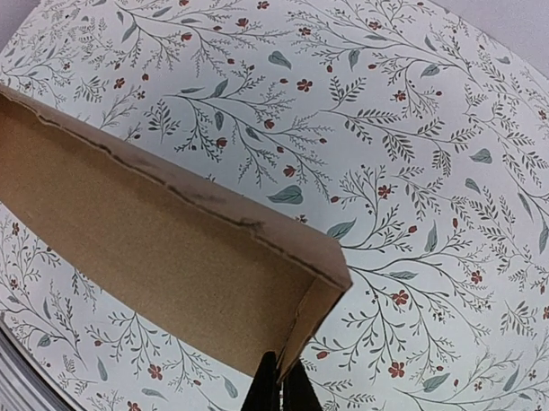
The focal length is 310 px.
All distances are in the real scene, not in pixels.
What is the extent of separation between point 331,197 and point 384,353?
0.164m

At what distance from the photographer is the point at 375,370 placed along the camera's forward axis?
0.262m

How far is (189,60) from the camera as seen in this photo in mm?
336

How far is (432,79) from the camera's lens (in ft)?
1.010

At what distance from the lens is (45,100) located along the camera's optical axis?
0.352m

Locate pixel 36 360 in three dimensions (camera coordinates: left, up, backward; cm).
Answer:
(32.0, -20.7, -28.8)

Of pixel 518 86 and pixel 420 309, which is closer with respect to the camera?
pixel 420 309

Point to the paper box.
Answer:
(158, 253)

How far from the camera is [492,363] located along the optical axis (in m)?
0.249

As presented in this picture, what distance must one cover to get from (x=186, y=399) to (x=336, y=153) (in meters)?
0.303

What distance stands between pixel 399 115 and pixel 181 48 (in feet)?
0.898

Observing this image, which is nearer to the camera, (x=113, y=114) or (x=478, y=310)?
(x=478, y=310)

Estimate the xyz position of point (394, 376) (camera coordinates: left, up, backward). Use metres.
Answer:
(-0.121, -0.172, -0.259)

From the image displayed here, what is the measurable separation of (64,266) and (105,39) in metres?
0.321

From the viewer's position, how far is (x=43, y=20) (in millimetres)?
393

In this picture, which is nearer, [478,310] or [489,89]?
[478,310]

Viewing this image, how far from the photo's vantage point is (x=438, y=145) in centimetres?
29.4

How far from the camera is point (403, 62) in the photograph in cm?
31.4
